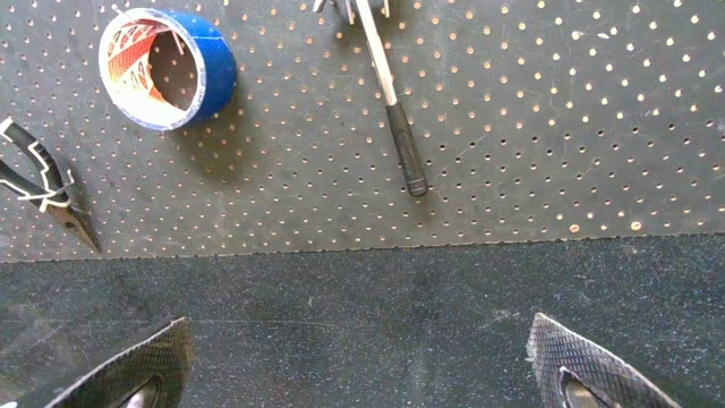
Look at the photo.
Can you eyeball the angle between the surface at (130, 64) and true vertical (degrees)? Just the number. 20
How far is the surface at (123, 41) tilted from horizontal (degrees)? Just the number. 49
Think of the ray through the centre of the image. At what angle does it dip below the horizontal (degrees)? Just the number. 30
